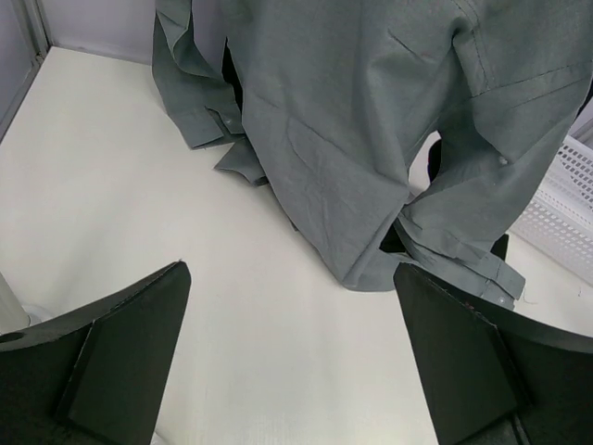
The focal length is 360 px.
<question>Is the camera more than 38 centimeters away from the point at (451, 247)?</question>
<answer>yes</answer>
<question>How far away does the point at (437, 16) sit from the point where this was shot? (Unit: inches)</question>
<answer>~11.9 inches</answer>
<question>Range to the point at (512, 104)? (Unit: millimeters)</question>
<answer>~329 millimeters</answer>
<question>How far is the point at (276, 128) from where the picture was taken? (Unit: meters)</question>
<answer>~0.458 meters</answer>
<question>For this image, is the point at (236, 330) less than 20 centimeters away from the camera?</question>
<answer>no</answer>
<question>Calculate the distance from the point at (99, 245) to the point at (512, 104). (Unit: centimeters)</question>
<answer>~47.3 centimeters</answer>
